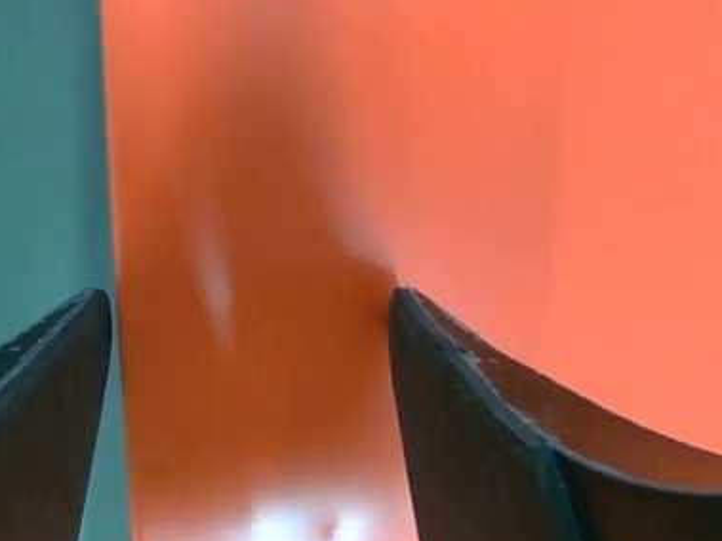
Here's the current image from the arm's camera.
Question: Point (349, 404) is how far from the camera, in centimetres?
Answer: About 16.9 centimetres

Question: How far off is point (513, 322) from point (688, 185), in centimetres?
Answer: About 4.9 centimetres

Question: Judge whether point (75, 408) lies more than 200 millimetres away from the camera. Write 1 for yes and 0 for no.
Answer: 0

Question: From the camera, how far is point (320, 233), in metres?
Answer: About 0.163 metres

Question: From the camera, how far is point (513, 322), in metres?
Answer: About 0.171 metres

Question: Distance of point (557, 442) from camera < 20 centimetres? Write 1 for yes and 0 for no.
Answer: 1

